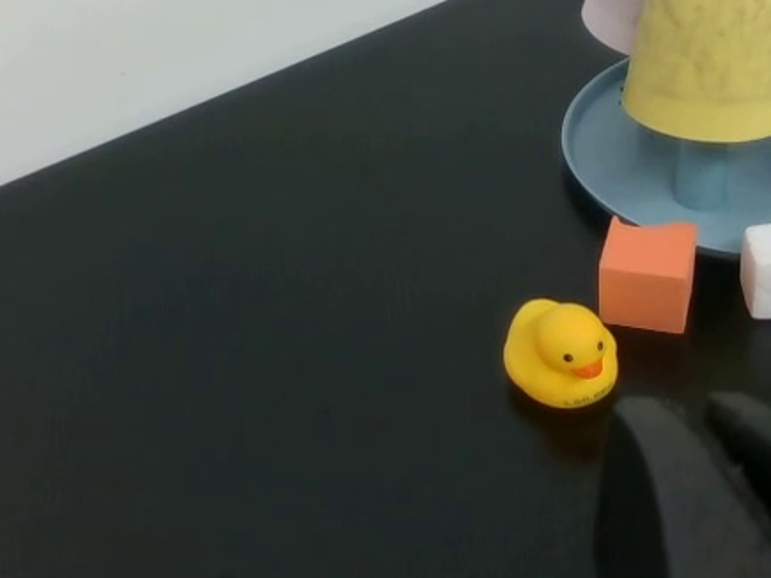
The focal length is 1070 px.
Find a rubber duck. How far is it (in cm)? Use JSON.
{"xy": [560, 351], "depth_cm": 44.2}
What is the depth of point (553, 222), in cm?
55.3
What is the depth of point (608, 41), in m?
0.554
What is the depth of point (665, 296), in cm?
47.4
